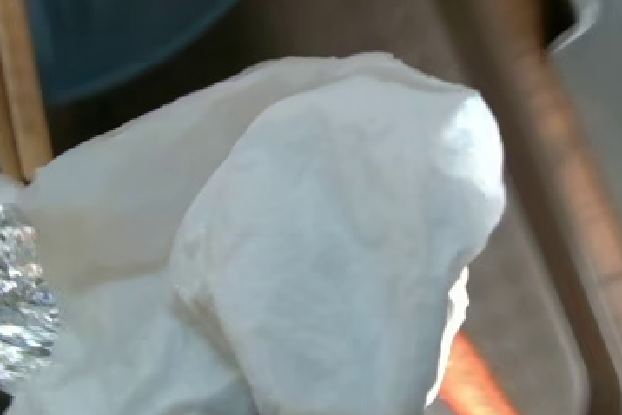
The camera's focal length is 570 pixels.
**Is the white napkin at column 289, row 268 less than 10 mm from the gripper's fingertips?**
No.

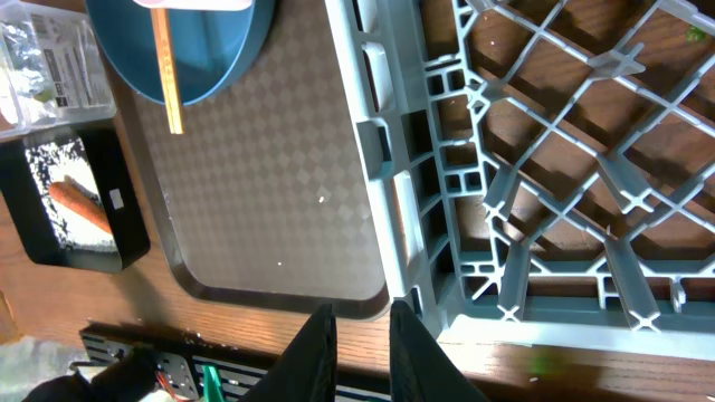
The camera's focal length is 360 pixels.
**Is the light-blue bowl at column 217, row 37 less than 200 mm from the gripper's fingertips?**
No.

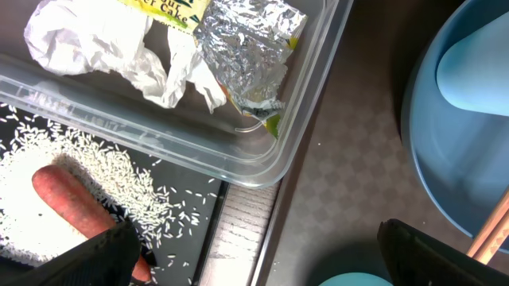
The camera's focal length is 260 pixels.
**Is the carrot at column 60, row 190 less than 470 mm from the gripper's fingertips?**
Yes.

